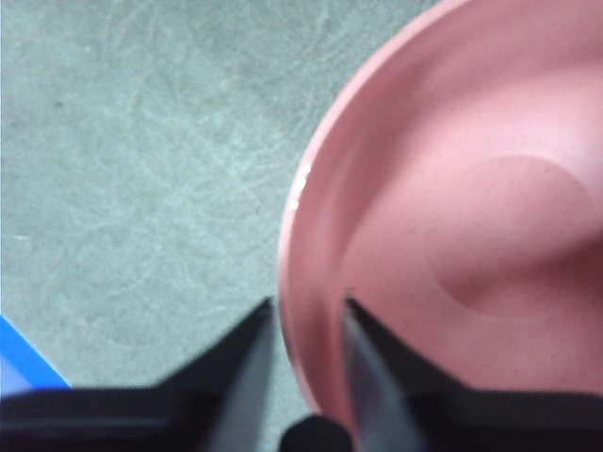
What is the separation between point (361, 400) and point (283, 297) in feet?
0.112

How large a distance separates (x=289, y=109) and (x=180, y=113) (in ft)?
0.164

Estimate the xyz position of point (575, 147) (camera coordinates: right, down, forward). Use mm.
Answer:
(102, -30, 163)

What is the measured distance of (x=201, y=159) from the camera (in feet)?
0.638

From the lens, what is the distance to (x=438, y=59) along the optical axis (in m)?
0.121

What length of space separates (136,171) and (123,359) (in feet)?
0.314

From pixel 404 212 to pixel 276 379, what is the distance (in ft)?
0.340

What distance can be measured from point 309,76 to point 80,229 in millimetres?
132

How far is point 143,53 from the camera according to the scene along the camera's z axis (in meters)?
0.190

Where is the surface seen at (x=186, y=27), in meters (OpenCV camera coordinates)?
(-0.054, -0.086, 0.186)

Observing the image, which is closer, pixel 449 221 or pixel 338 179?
pixel 338 179

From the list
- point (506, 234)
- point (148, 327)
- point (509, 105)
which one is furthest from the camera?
point (148, 327)

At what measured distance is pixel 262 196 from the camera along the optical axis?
0.635 feet

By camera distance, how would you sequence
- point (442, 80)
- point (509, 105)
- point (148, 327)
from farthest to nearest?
point (148, 327) > point (509, 105) > point (442, 80)

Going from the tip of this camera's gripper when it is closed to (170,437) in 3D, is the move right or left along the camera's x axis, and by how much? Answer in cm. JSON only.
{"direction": "left", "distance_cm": 1.7}

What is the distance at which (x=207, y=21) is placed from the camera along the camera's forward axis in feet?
0.605

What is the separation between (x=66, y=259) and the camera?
0.211 meters

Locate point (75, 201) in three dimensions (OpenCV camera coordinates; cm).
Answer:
(-11.2, -1.1, 20.5)

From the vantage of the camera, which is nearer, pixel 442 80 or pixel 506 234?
pixel 442 80

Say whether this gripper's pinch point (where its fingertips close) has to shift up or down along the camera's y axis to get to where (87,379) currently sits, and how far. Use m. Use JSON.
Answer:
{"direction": "down", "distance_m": 0.055}

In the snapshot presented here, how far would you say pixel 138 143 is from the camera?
197 millimetres

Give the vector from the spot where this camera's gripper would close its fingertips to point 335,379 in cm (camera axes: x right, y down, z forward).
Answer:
(0.9, 2.4, 0.4)

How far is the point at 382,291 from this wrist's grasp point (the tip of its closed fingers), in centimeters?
4.4

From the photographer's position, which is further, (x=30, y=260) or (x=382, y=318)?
(x=30, y=260)

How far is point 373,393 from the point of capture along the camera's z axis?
0.093 meters

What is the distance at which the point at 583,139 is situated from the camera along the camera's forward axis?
6.30 inches

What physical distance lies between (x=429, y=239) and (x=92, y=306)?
16.6cm
